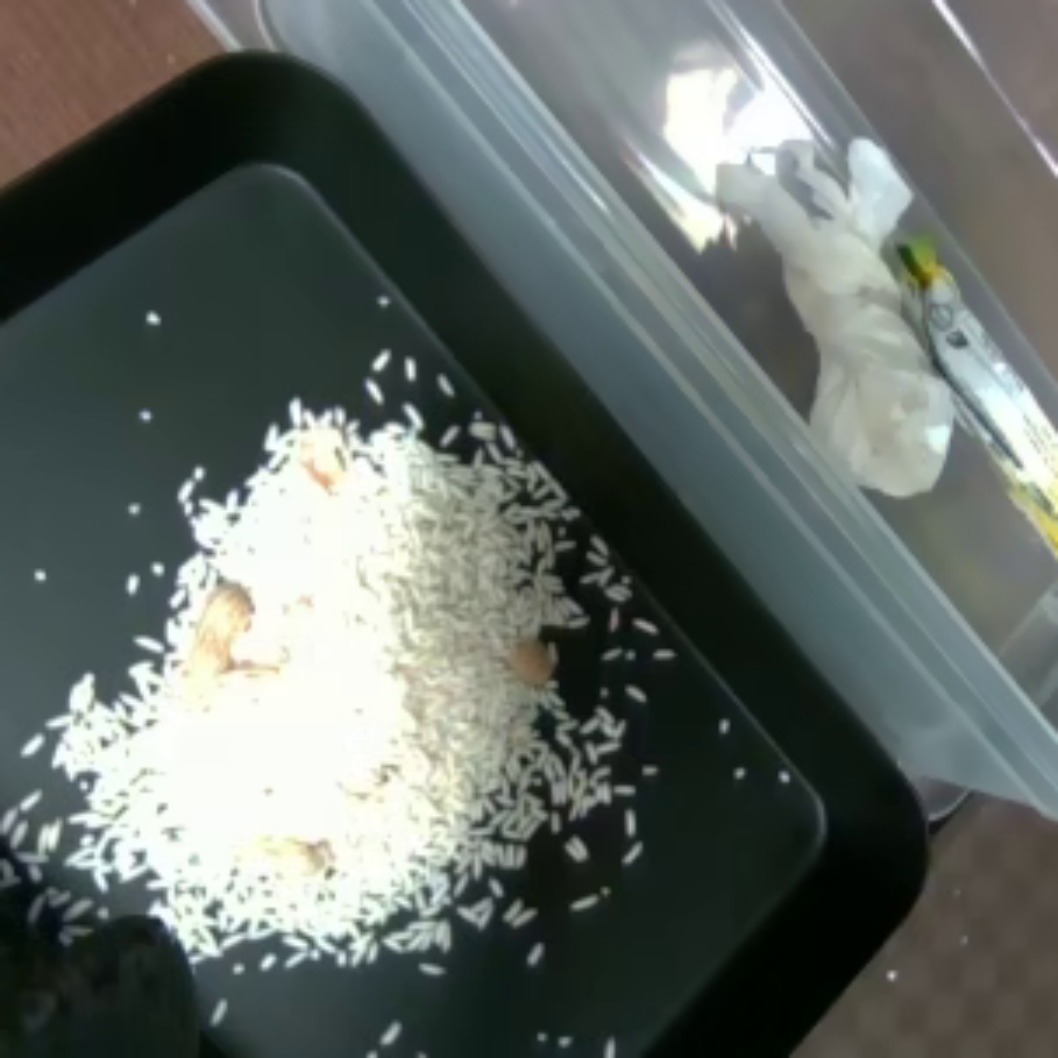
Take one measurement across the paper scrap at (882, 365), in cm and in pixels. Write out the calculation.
Physical size ~ 10.8 cm
Edge pixels: (792, 140), (931, 487)
Apparent size = sqrt((931 - 792)**2 + (487 - 140)**2) = 374 px
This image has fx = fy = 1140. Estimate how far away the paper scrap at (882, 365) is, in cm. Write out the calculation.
Depth = focal length * physical size / apparent size = 1140 * 10.8 / 374 = 32.9 cm
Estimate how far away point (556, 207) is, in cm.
22.5
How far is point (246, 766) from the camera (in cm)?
27.8
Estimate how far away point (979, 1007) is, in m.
0.358
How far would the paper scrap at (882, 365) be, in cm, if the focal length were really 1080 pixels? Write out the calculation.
Depth = focal length * physical size / apparent size = 1080 * 10.8 / 374 = 31.2 cm
